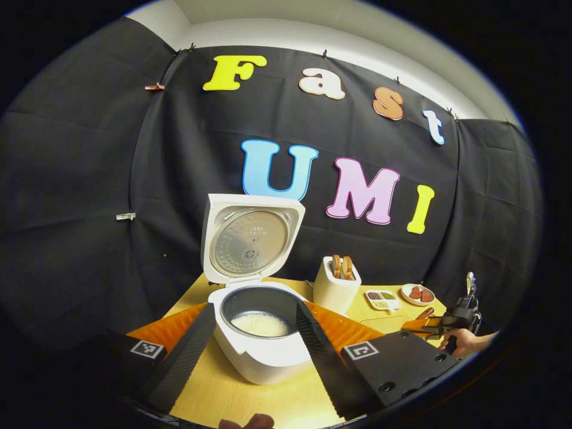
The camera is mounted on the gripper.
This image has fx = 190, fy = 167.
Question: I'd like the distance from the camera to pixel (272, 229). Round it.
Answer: approximately 45 cm

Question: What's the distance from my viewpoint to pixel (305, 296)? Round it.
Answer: approximately 70 cm

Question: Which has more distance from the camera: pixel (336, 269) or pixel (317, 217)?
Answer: pixel (317, 217)

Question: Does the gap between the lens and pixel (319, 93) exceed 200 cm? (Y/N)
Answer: N

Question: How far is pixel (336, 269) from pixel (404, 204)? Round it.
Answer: approximately 61 cm

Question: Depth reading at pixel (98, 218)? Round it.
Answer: approximately 48 cm

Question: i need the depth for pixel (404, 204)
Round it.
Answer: approximately 88 cm

